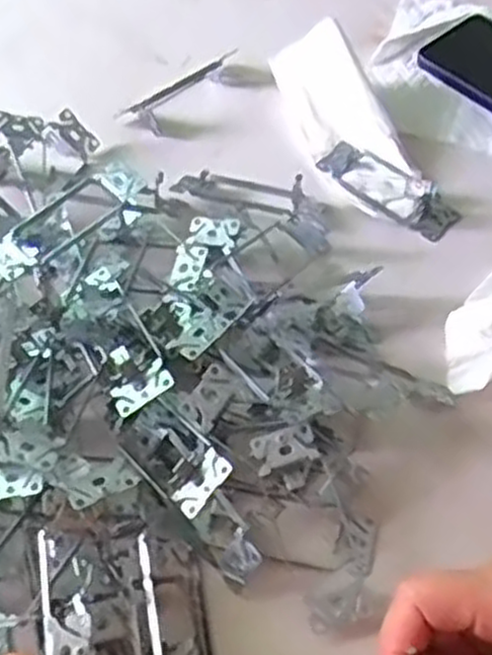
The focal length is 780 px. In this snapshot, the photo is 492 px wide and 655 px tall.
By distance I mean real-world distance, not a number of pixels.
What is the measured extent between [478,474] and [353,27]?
42.4 cm

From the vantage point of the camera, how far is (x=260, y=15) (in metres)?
0.68

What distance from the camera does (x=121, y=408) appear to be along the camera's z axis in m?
0.42

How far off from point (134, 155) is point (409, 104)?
209 mm

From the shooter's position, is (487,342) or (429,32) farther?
(429,32)

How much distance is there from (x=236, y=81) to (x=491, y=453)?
0.35 m

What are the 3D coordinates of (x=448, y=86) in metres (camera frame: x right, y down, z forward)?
(0.156, -0.183, 0.605)

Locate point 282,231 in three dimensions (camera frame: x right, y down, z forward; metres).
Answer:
(0.025, -0.062, 0.521)

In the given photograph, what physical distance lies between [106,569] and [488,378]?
0.758ft

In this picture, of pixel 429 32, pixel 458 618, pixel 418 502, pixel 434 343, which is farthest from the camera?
pixel 429 32

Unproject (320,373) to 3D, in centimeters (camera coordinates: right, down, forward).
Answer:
(4.1, 2.5, 42.4)

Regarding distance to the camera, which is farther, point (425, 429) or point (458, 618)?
point (425, 429)

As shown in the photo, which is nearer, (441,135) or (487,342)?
(487,342)

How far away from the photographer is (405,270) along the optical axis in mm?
520

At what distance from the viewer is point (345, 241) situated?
0.53m

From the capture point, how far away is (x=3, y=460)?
39.1cm

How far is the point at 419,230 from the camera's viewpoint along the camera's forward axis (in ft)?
1.72

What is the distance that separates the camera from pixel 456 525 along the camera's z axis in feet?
1.31

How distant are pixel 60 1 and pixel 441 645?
58.9 cm

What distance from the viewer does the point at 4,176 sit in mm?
564

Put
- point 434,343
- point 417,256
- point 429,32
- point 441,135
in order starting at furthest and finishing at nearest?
point 429,32, point 441,135, point 417,256, point 434,343

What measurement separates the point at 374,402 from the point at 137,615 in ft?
0.53

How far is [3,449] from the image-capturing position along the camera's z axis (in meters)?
0.39
